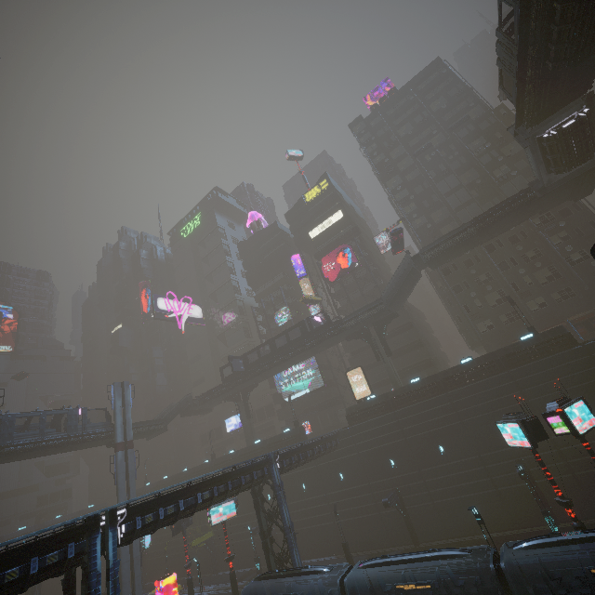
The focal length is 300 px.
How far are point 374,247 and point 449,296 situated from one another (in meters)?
19.3

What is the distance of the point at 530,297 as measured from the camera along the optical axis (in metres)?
36.3

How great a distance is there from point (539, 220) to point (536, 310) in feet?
37.4

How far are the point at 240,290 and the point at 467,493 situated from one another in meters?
61.0

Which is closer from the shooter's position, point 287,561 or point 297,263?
point 287,561

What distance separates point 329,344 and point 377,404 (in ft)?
37.5

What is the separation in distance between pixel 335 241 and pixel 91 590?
49918 millimetres

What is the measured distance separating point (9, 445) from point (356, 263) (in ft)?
160

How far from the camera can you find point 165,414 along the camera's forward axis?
46.7 meters

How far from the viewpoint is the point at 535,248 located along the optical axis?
126ft

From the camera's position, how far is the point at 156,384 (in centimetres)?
7875

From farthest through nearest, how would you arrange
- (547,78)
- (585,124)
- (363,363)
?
(363,363), (585,124), (547,78)

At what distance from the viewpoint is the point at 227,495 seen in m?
21.3

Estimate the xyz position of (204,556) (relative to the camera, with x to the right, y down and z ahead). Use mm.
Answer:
(-13730, 38430, 44156)

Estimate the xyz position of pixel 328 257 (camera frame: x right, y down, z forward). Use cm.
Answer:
(556, -722, 5312)

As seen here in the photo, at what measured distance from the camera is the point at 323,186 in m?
59.3

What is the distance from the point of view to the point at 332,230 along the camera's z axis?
5703 centimetres

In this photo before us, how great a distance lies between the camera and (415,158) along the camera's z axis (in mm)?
48531

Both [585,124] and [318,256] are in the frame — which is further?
[318,256]

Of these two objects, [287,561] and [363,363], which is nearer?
[287,561]

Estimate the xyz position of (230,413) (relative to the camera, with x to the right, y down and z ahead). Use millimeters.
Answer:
(-16043, 27550, 70812)

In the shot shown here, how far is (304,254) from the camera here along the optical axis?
7025cm

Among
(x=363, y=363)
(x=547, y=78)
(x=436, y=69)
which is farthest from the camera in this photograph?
(x=436, y=69)
